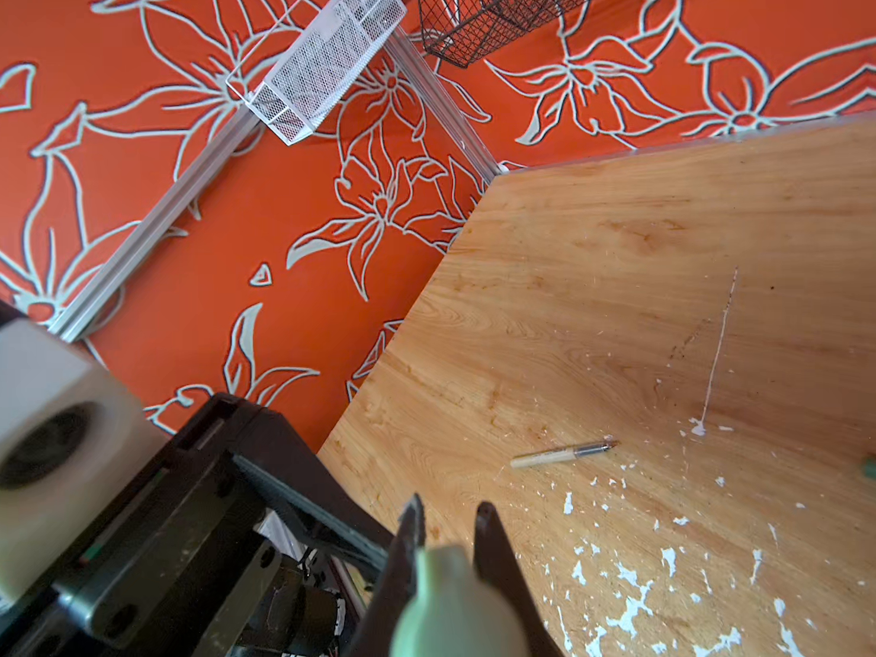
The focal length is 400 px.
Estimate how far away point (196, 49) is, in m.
0.608
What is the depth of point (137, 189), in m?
0.588
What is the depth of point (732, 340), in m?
0.386
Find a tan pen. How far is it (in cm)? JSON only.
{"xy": [576, 451], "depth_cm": 41.7}
